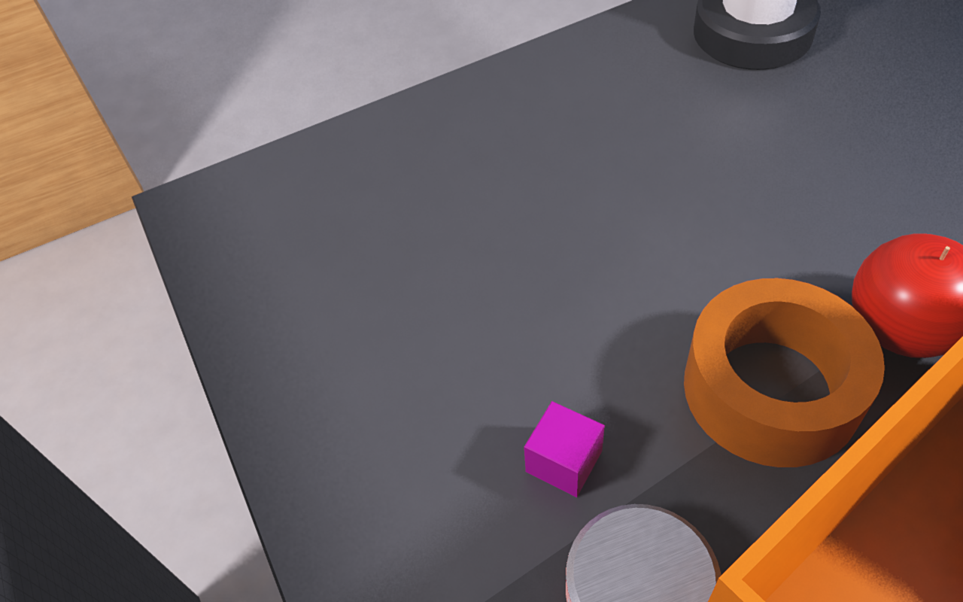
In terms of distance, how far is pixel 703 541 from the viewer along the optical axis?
1.520 ft

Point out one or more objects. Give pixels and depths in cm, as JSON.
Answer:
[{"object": "block", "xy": [563, 448], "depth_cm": 50.2}]

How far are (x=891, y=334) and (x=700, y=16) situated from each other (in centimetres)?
37.2

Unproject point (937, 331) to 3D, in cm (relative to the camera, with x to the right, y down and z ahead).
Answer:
(28.4, 1.9, 51.3)

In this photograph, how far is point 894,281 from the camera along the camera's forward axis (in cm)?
52.1

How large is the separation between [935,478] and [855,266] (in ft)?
0.56

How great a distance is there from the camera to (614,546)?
0.46 m

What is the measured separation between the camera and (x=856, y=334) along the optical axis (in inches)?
20.50

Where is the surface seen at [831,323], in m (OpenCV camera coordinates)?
(0.224, 0.015, 0.528)

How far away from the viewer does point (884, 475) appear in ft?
1.62

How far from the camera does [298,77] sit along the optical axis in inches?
82.21

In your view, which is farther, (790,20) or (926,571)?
(790,20)

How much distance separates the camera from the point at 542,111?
745 millimetres

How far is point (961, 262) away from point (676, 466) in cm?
21.9

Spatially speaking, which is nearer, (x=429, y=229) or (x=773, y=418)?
(x=773, y=418)

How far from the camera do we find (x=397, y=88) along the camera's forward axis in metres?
2.03

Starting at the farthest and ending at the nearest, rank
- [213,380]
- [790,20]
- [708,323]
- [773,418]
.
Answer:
[790,20] → [213,380] → [708,323] → [773,418]

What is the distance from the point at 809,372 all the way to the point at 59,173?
5.257 ft
